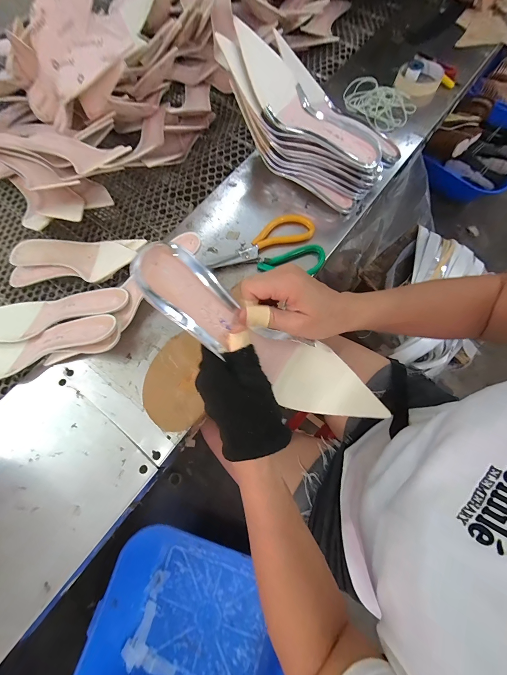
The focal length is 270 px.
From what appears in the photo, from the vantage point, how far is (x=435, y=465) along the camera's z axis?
21.3 centimetres

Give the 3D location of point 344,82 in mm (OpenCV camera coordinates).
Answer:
(188, -530, 554)

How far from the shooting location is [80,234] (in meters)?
0.48

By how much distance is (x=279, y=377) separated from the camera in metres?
0.27

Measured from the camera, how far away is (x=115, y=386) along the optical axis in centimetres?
37.6

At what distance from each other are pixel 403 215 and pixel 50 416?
1.27 m

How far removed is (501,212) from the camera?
50.83 inches

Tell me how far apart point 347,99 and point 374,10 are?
1.125 feet

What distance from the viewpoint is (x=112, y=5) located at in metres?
0.66

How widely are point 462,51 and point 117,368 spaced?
2.989 ft

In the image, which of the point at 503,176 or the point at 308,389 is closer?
the point at 308,389

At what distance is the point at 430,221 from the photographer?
3.481 ft

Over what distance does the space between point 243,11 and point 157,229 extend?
51.8 cm

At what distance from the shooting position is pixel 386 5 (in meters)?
0.63

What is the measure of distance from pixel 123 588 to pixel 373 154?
48.67 inches

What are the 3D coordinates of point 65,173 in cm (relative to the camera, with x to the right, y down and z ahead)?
(-33.8, -29.5, 47.9)

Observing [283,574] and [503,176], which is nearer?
[283,574]

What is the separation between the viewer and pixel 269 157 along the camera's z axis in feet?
1.44

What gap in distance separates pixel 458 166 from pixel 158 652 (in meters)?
2.11

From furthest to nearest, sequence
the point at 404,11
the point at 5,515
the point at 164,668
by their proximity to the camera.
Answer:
the point at 164,668 → the point at 404,11 → the point at 5,515

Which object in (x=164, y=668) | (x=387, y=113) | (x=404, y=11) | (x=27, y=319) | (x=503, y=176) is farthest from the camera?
(x=503, y=176)

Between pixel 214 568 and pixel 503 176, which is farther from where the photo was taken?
pixel 503 176

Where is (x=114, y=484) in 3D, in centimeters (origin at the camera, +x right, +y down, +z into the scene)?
(-17.8, 18.8, 34.1)
